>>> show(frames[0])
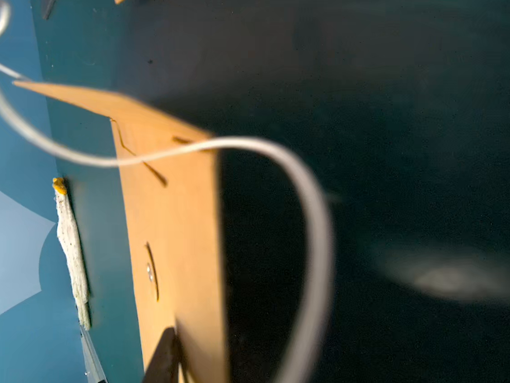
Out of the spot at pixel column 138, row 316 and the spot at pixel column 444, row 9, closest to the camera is the spot at pixel column 444, row 9.
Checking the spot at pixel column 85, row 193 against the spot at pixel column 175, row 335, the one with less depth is the spot at pixel column 175, row 335.
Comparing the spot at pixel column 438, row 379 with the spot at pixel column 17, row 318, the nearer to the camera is the spot at pixel column 438, row 379.
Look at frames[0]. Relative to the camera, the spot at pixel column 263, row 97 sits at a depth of 9.1 cm.
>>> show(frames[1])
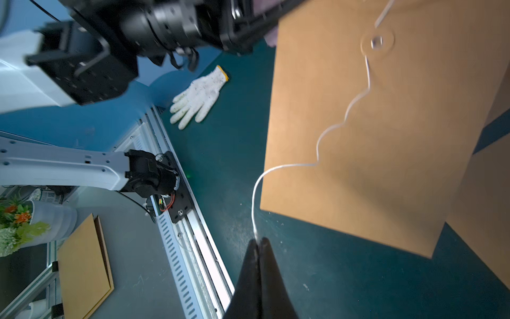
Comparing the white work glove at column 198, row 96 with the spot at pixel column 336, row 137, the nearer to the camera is the spot at pixel column 336, row 137.
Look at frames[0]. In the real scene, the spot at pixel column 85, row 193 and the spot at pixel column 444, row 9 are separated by 35.4 cm, point to point.
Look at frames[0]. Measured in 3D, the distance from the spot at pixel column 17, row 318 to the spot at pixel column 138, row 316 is 52.8 cm.
